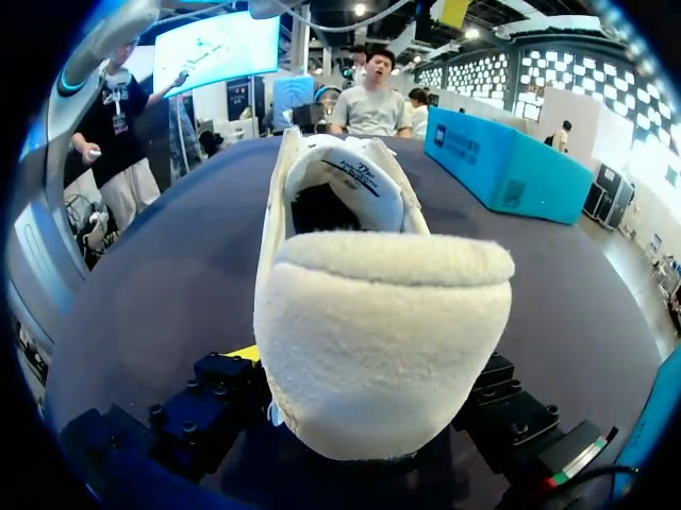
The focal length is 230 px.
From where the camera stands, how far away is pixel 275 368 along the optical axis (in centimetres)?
5.2

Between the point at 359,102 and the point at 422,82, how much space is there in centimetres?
596.1

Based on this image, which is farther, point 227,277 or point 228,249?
point 228,249

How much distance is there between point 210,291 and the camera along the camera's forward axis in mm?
166

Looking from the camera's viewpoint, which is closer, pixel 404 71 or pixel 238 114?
pixel 238 114

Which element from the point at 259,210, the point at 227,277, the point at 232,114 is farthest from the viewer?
the point at 232,114

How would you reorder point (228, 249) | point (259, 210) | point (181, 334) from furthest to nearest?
point (259, 210) > point (228, 249) > point (181, 334)

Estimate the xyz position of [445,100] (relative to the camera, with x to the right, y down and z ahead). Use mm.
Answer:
(2606, -4678, 4888)

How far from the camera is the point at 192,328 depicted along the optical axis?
0.136 metres

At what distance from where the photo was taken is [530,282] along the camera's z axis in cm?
19.1

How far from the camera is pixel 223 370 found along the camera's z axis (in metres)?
0.063

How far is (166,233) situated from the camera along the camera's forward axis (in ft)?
0.759

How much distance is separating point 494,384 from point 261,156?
595 mm

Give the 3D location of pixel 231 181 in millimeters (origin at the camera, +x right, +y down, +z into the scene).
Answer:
(-236, -153, 360)

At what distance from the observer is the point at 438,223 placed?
0.264 m

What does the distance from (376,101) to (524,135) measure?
4.333ft

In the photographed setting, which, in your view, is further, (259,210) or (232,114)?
(232,114)

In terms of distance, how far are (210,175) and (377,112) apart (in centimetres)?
124.1

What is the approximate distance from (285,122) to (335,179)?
2.996m

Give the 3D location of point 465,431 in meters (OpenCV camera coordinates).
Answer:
(0.066, 0.103, 0.094)

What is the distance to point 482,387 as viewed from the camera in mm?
64

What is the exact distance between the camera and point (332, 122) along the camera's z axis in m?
1.317

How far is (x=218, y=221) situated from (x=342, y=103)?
141.5 centimetres
